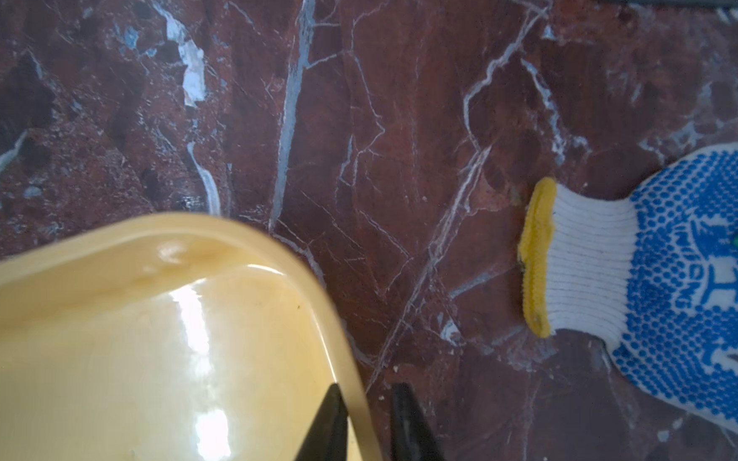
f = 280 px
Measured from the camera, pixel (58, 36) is 15.0 centimeters away.
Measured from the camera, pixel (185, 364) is 13.9 centimeters away.
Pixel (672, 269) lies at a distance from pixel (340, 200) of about 16.7 centimeters.
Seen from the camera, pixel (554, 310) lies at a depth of 13.9 centimeters.
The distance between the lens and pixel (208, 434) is 13.8 centimeters.
